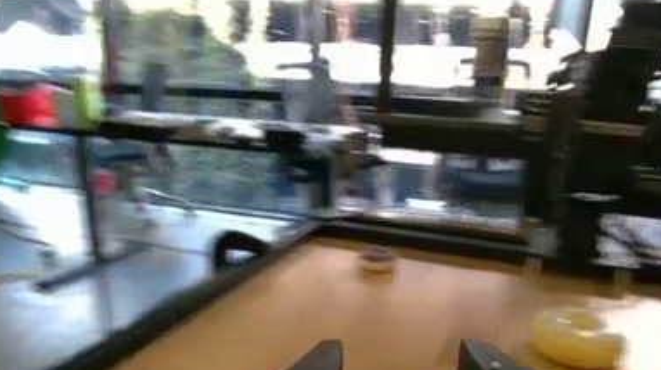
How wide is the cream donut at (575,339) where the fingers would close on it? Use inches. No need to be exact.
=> 3
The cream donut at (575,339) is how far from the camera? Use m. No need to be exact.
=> 0.48
